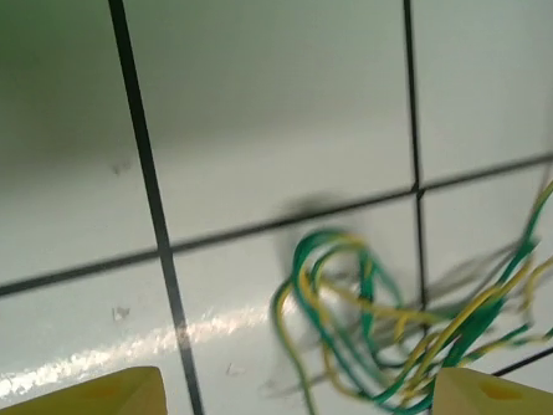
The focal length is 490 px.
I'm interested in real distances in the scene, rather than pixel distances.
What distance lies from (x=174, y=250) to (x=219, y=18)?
75 millimetres

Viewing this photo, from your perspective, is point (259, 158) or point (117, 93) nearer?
point (117, 93)

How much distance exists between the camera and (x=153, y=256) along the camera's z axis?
0.523 ft

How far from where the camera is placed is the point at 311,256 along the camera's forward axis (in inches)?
7.12

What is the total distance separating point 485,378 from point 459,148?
0.427ft

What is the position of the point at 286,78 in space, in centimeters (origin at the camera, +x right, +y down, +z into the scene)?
(0.3, -4.3, 16.4)

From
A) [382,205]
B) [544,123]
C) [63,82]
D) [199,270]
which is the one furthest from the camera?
[544,123]

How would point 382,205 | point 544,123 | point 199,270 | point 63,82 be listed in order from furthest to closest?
point 544,123 → point 382,205 → point 199,270 → point 63,82

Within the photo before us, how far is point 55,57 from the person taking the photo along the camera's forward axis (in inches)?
5.44

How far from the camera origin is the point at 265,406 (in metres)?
0.186

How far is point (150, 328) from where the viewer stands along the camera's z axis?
0.164m

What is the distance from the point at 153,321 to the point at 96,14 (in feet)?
0.314

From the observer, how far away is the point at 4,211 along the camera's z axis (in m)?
0.141

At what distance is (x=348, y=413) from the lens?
0.663 ft

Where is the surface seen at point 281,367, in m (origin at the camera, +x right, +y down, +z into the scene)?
(0.002, 0.061, 0.186)

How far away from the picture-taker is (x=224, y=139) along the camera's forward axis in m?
0.161

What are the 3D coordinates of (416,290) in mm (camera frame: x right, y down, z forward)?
(59, 34, 203)

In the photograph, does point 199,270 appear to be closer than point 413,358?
Yes

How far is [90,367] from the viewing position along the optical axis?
159 mm

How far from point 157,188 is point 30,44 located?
0.053 meters

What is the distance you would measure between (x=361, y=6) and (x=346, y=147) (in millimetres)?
48

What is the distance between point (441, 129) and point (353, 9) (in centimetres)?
5.9

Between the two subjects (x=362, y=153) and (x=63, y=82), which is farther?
(x=362, y=153)
